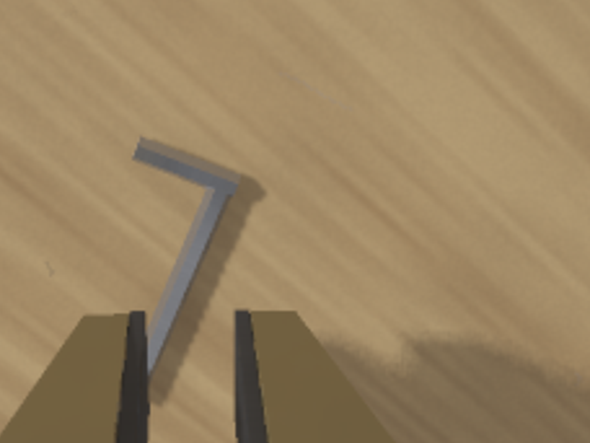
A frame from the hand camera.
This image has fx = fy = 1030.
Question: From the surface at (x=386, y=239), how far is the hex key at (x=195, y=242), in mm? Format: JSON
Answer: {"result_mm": 28}

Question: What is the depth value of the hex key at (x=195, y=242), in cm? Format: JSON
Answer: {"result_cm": 14.7}

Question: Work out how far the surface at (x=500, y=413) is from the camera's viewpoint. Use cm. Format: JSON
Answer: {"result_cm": 16.4}

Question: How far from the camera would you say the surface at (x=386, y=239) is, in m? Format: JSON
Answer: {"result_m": 0.153}

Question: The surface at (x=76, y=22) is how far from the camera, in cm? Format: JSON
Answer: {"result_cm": 13.8}

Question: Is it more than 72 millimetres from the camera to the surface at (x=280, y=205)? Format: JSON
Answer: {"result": true}

